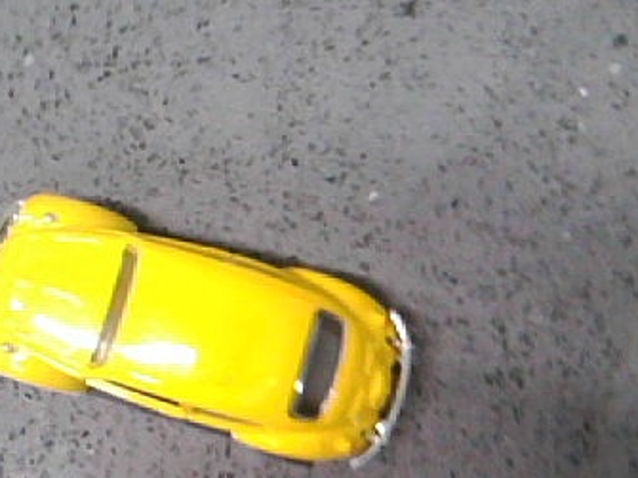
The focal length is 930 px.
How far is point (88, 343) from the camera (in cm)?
21.7
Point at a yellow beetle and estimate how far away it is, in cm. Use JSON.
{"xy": [279, 357], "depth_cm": 21.3}
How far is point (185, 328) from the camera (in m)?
0.21
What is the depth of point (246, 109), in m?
0.26
